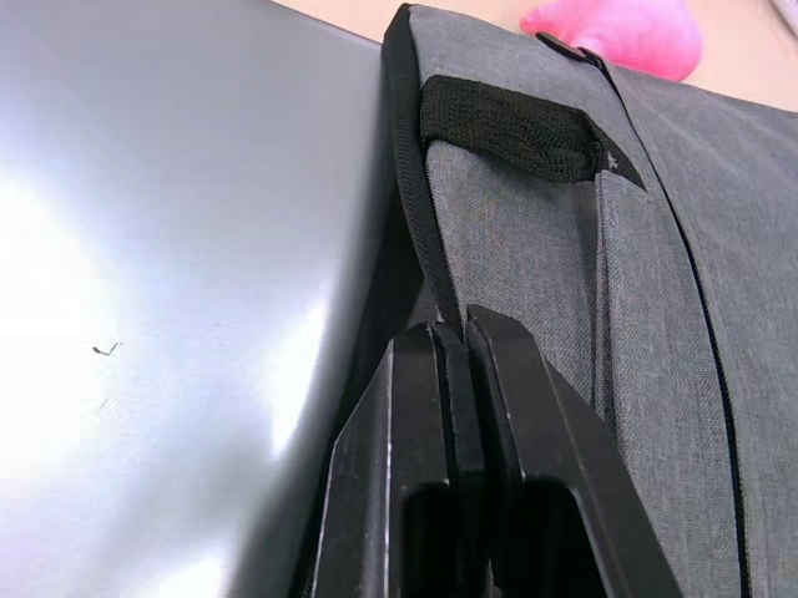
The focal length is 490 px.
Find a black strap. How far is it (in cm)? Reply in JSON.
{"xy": [511, 126], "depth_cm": 12.9}
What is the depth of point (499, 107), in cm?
13.1
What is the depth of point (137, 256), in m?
0.10
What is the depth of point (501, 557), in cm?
6.3
